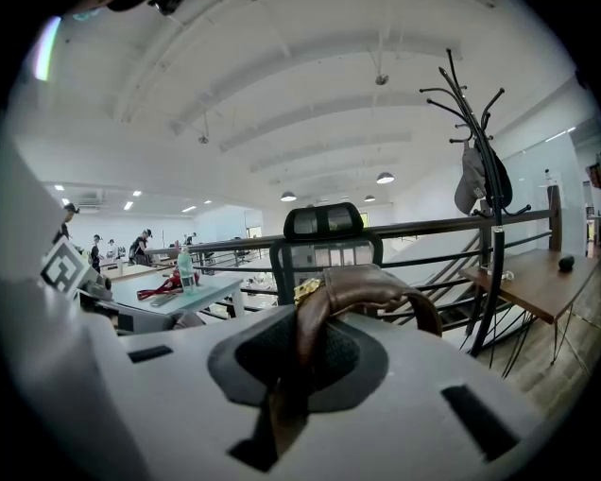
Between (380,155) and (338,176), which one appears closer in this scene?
(380,155)

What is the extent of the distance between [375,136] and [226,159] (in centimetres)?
439.9

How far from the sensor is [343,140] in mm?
3388

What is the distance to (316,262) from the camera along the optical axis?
0.64 meters

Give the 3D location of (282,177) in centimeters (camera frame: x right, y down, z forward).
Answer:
(-69.0, -237.1, 502.2)

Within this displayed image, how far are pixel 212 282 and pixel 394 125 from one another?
4.62 m

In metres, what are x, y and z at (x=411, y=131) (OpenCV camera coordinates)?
(2.916, -2.821, 2.584)

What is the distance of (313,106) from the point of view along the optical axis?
7.710 feet

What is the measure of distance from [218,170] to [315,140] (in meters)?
3.12

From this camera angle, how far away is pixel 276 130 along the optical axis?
117.76 inches

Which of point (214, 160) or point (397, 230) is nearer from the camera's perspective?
point (397, 230)

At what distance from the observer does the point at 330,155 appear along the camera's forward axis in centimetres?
399.0

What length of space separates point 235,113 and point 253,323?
3629mm

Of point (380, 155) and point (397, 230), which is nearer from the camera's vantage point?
point (397, 230)

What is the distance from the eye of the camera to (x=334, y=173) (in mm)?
4716

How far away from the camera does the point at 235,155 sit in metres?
3.63

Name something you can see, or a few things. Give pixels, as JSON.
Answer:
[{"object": "gold clasp", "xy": [307, 287]}]

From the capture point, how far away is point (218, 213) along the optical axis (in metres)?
6.11
